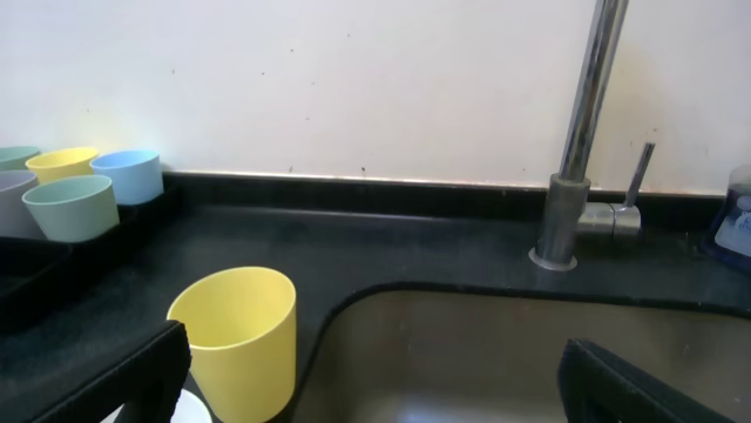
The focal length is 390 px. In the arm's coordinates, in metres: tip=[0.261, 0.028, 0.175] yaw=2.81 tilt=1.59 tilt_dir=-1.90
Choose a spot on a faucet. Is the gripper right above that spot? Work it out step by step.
Faucet: at (572, 216)
Where the gripper would land: below the picture
Gap right in the picture ≈ 0.183 m
Gap up in the picture ≈ 0.263 m
Picture right, in the arm's axes = (cos(yaw), sin(yaw)) = (cos(2.81), sin(2.81)) = (-0.946, 0.326)
Picture up, in the arm's axes = (-sin(yaw), cos(yaw)) = (-0.326, -0.946)
Move = gap right × picture right + gap up × picture up = 0.183 × (-0.946, 0.326) + 0.263 × (-0.326, -0.946) = (-0.259, -0.189) m
Goal = tip + move = (0.261, 0.028) + (-0.259, -0.189) = (0.002, -0.161) m
Length of the move = √((-0.259)² + (-0.189)²) = 0.321 m
Lined up (within 0.02 m)? 0.321 ≥ 0.02, so no
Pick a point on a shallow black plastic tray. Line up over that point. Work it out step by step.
Shallow black plastic tray: at (51, 269)
Where the gripper would land: below the picture
Gap right in the picture ≈ -0.304 m
Gap up in the picture ≈ 0.203 m
Picture right, in the arm's axes = (cos(yaw), sin(yaw)) = (cos(2.81), sin(2.81)) = (-0.946, 0.326)
Picture up, in the arm's axes = (-sin(yaw), cos(yaw)) = (-0.326, -0.946)
Move = gap right × picture right + gap up × picture up = -0.304 × (-0.946, 0.326) + 0.203 × (-0.326, -0.946) = (0.221, -0.291) m
Goal = tip + move = (0.261, 0.028) + (0.221, -0.291) = (0.482, -0.263) m
Length of the move = √(0.221² + (-0.291)²) = 0.365 m
Lined up before moving (within 0.02 m)? 0.365 ≥ 0.02, so no
